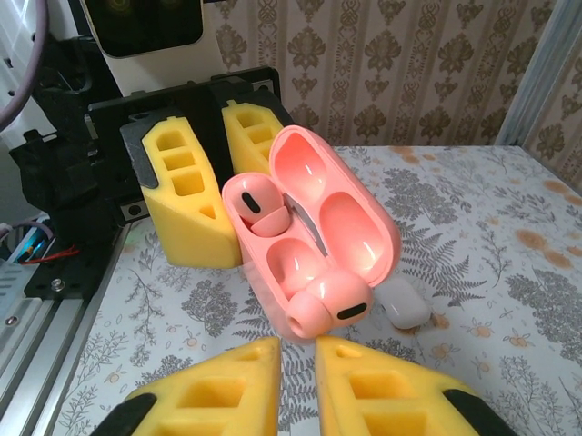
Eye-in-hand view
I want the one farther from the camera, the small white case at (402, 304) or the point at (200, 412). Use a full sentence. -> Of the pair the small white case at (402, 304) and the point at (200, 412), the one farther out is the small white case at (402, 304).
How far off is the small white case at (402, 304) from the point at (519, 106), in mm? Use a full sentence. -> distance from the point at (519, 106) to the small white case at (402, 304) is roughly 601 mm
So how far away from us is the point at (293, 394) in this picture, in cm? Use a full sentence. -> The point at (293, 394) sits 31.1 cm from the camera.
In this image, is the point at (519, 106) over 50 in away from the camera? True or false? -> False
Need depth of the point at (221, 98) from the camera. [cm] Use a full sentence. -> The z-distance from the camera to the point at (221, 98) is 15.4 cm.
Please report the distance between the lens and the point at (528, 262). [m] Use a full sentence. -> The point at (528, 262) has a depth from the camera of 0.454 m.
